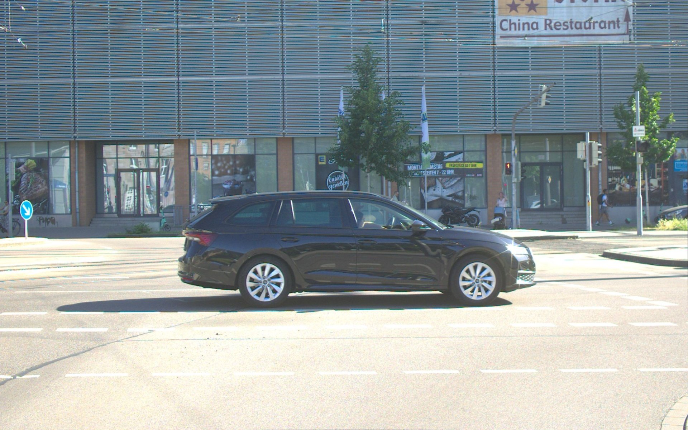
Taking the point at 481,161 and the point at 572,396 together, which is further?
the point at 481,161

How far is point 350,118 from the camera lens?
53.7 m

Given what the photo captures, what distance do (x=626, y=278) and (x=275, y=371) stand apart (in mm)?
11041

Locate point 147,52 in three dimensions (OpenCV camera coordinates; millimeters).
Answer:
(-9954, -8048, 63029)

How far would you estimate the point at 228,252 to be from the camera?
600 inches

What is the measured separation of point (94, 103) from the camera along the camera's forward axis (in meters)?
63.0

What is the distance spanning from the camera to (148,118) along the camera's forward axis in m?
62.9

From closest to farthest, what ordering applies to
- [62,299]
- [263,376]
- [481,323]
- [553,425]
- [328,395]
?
[553,425]
[328,395]
[263,376]
[481,323]
[62,299]

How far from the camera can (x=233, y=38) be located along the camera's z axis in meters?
62.8

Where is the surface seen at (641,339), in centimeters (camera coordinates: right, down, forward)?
(308, 132, 1260)

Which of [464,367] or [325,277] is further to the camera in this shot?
[325,277]

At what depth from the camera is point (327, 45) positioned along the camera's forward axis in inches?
2460

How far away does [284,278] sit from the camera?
15.3 m

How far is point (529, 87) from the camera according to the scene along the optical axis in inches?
2445

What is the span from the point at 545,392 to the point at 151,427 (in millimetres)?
3200

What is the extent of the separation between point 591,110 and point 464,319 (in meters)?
49.5

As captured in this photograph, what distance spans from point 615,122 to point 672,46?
4735 millimetres

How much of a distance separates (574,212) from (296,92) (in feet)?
51.3

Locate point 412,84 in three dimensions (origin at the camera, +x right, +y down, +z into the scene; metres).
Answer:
(3.60, -6.39, 62.47)

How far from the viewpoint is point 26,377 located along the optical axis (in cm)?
1008

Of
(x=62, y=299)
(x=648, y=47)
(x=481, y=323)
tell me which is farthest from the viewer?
(x=648, y=47)

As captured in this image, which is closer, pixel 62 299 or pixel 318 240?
pixel 318 240

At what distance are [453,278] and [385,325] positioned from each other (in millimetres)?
2195
